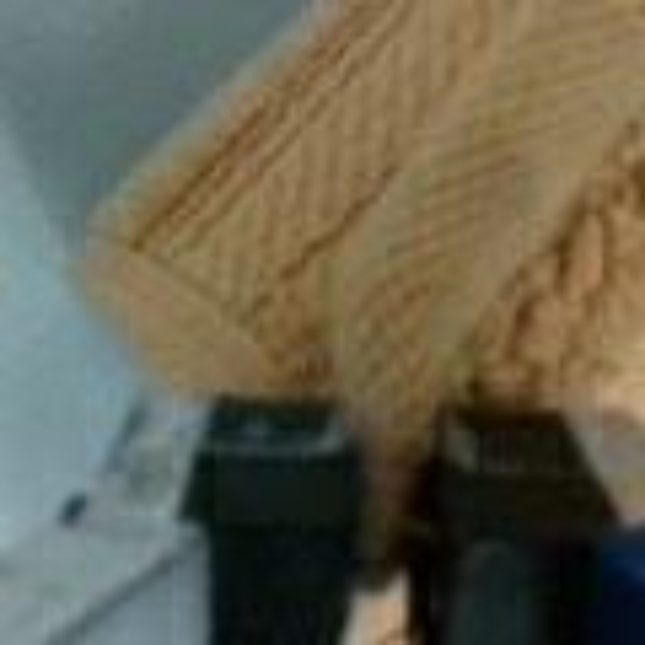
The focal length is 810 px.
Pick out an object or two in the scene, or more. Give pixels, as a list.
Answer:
- towel (325, 190)

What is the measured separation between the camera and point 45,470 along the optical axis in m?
0.181

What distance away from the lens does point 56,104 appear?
5.28 inches

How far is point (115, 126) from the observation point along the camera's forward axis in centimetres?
13.8

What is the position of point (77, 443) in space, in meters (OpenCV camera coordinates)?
(-0.059, 0.021, 0.179)

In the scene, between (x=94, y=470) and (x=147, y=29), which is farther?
(x=94, y=470)

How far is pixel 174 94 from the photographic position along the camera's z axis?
0.137m

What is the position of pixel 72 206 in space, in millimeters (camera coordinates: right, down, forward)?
(-49, -25, 145)

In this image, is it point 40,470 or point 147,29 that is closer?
point 147,29

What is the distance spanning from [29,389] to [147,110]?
6.5 centimetres

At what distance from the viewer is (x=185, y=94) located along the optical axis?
13.8 cm

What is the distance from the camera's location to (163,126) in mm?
139

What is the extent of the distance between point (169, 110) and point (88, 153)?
0.62 inches

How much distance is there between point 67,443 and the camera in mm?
178

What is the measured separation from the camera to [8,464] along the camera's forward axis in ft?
0.580

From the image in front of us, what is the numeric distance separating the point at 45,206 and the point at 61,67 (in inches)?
0.98
